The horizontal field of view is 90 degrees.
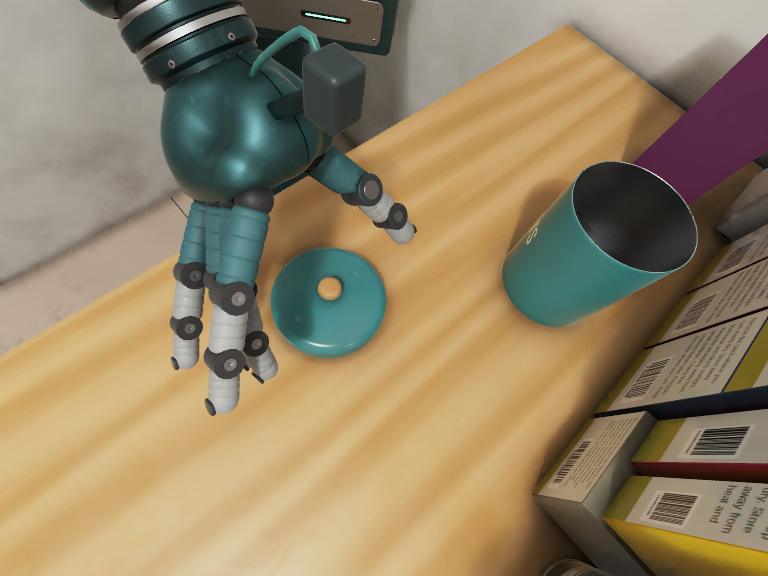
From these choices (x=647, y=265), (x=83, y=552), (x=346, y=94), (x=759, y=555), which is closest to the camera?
(x=346, y=94)

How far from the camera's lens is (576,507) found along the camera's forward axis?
283 millimetres

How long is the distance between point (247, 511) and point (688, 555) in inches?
11.56

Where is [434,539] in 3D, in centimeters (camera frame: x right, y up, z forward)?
(4.1, -20.6, 31.6)

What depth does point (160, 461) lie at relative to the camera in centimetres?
31.1

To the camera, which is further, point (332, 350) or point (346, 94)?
point (332, 350)

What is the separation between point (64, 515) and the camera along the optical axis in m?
0.289

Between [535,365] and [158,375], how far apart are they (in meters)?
0.353

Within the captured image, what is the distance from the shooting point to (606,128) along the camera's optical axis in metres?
0.546

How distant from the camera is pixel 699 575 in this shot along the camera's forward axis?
0.219m

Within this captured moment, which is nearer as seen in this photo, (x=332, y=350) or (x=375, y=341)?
(x=332, y=350)

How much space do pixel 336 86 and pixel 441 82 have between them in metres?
0.897

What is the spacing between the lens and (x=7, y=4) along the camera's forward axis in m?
0.639

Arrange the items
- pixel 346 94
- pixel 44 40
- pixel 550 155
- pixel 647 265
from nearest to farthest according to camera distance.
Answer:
pixel 346 94 → pixel 647 265 → pixel 550 155 → pixel 44 40

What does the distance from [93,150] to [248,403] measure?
0.917m

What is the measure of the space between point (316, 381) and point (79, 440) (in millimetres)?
191

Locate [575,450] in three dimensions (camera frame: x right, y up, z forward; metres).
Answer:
(0.170, -0.144, 0.342)

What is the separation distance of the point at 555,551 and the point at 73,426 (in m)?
0.410

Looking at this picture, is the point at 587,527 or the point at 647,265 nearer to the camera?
the point at 587,527

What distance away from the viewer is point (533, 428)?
1.192 feet

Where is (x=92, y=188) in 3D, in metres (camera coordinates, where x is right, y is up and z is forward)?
(-0.743, 0.254, 0.985)

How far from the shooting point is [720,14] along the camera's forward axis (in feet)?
1.656

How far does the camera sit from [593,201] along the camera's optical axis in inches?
14.81
